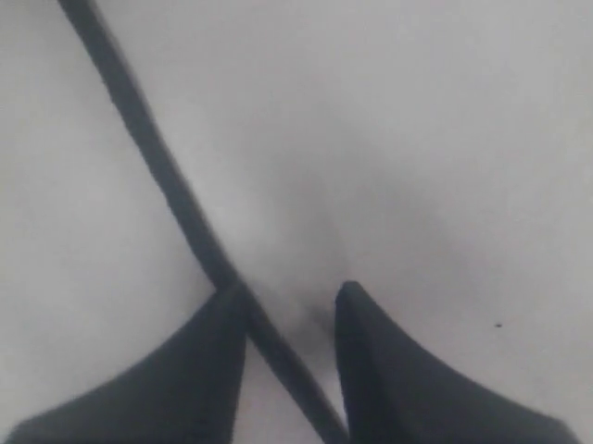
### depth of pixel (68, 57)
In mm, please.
123 mm.

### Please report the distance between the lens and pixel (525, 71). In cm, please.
12.6 cm.

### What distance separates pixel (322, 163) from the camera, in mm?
126 mm.

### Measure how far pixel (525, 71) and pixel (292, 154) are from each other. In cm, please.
6.8 cm.

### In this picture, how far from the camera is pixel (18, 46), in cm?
12.2 cm.

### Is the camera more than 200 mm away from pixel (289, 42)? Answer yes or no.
No.

